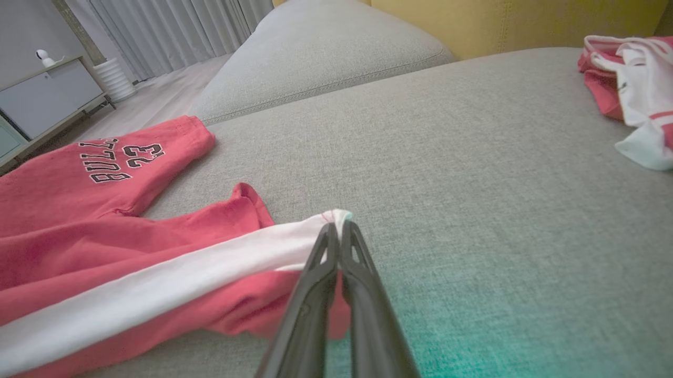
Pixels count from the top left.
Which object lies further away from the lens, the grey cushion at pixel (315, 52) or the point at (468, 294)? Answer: The grey cushion at pixel (315, 52) is more distant.
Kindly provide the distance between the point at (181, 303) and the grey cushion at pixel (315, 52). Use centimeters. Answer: I'd say 55.4 centimeters.
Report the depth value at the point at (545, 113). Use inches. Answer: It's about 7.0 inches away.
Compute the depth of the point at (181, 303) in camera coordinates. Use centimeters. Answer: The point at (181, 303) sits about 10.2 centimeters away.
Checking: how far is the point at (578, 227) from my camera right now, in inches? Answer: Roughly 4.4 inches from the viewpoint.
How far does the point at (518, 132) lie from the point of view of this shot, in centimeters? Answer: Maybe 16.6 centimeters.
